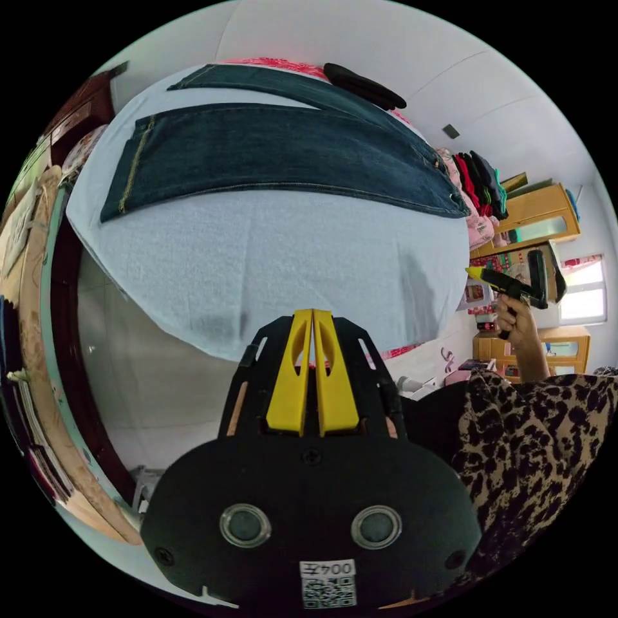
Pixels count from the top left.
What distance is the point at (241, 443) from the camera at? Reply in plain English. Around 4.8 cm.
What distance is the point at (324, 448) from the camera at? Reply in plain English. Around 4.8 cm.
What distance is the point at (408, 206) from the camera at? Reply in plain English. Around 21.6 cm.
